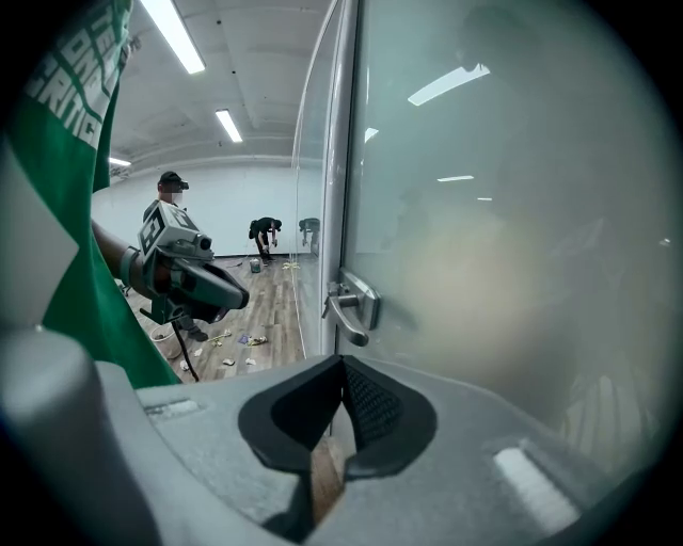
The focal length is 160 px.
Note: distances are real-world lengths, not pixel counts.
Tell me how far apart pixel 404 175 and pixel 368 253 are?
13.5 centimetres

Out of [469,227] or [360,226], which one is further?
[360,226]

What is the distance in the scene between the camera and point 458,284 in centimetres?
12.2

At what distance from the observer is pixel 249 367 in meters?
1.116

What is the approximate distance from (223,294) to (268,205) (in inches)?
176.68

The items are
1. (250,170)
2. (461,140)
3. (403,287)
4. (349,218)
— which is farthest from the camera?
(250,170)

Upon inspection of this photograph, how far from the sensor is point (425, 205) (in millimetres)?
151

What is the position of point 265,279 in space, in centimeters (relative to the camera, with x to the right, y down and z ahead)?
(-151.1, 14.2, 293.3)

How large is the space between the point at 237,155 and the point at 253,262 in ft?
9.160

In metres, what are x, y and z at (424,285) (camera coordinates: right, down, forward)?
(0.085, 0.013, 0.160)

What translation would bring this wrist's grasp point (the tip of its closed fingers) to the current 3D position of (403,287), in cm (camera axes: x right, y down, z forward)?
(8.2, -3.5, 8.5)

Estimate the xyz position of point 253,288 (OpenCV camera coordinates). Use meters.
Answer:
(-1.532, 0.271, 2.533)

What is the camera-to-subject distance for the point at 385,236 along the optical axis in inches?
8.79

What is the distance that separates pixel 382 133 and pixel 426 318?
0.270m

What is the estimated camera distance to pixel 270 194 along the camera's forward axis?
3.762 m

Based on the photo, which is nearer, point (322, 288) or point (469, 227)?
point (469, 227)

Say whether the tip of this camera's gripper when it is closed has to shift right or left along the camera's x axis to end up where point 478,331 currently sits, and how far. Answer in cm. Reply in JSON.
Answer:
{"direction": "right", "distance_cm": 11.5}

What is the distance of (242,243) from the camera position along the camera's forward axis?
3.959 meters

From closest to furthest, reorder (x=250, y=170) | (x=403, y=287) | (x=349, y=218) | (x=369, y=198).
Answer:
(x=403, y=287)
(x=369, y=198)
(x=349, y=218)
(x=250, y=170)

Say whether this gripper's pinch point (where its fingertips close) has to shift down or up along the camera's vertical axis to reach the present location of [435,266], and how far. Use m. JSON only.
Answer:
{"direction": "up", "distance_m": 0.059}

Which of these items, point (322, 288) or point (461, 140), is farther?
point (322, 288)

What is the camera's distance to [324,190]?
0.351 m

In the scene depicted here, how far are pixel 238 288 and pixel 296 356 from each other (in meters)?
1.375

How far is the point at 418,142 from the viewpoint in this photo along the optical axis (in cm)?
14.2

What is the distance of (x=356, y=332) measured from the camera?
0.186 metres

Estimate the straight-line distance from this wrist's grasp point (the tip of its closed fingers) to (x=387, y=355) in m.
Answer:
0.159

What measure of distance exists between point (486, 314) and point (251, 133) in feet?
15.758
